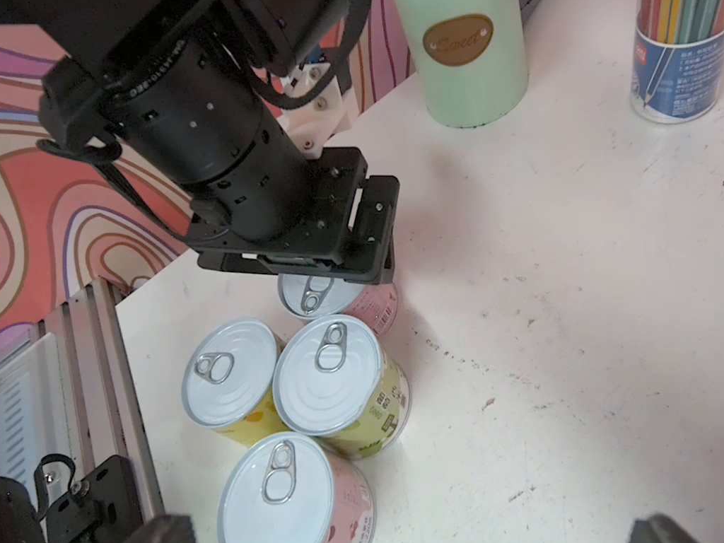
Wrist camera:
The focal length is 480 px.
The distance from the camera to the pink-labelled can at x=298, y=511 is 0.263 m.
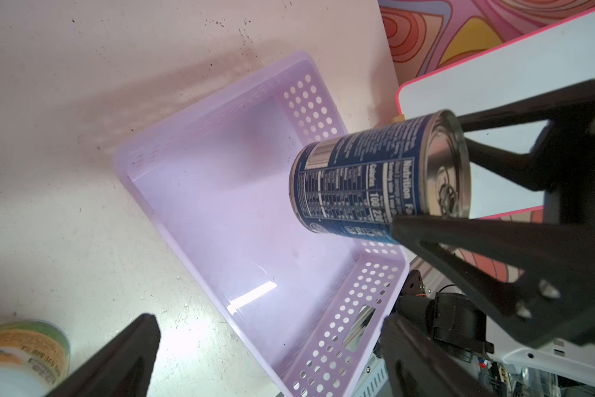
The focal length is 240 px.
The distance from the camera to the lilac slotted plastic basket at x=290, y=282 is 0.338 m.
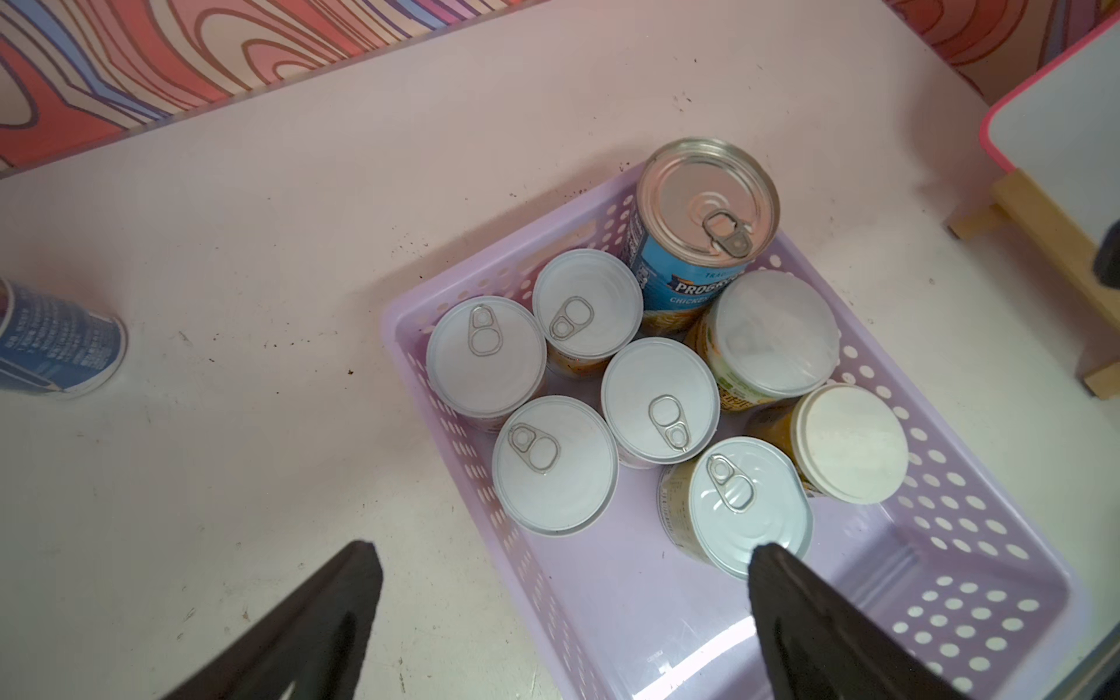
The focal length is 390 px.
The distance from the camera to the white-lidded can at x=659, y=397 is 0.249 m.
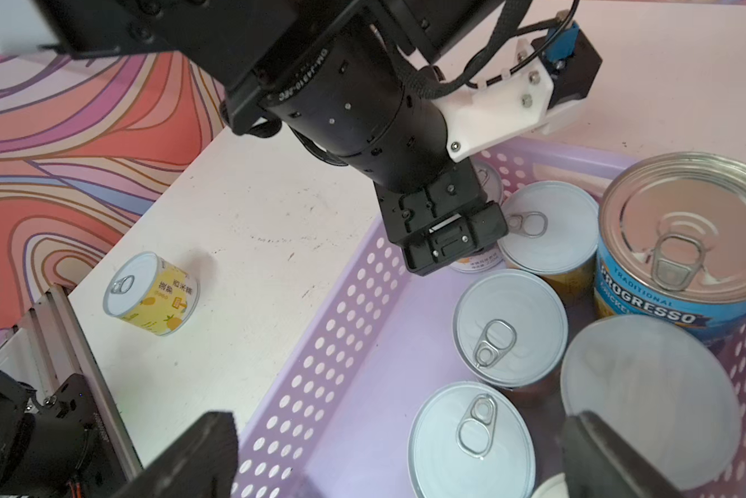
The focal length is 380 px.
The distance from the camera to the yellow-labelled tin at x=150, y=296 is 0.411 m.
